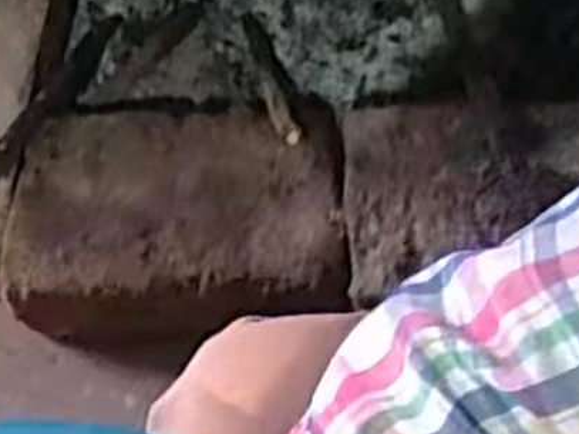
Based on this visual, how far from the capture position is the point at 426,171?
2.987 ft

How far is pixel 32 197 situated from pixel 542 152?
17.08 inches

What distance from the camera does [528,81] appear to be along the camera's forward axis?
3.556 ft

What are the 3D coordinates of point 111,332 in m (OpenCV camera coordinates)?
(-0.151, 0.097, 0.932)

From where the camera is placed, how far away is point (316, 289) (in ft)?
2.921

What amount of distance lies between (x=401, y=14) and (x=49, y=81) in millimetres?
357

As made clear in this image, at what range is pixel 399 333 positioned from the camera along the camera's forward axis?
30.4cm

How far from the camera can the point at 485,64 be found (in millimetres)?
1077

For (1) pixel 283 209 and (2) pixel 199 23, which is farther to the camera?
(2) pixel 199 23

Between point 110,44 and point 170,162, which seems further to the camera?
point 110,44

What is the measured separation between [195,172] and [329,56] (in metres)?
0.235

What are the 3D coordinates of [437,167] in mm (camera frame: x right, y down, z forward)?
(123, -42, 911)

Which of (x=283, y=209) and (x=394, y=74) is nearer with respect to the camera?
(x=283, y=209)

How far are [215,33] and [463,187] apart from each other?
0.331 m

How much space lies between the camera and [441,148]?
91.8cm

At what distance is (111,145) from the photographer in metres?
0.943

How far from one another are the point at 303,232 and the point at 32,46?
317mm

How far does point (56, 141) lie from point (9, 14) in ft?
0.498

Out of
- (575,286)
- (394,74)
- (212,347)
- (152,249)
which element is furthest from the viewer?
(394,74)

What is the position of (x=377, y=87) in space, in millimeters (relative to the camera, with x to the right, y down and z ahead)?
(85, -125, 1053)

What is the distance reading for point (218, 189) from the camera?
2.982 ft

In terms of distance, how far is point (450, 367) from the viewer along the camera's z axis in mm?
293

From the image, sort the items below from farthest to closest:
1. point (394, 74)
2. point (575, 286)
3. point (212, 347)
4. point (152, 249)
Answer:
1. point (394, 74)
2. point (152, 249)
3. point (212, 347)
4. point (575, 286)
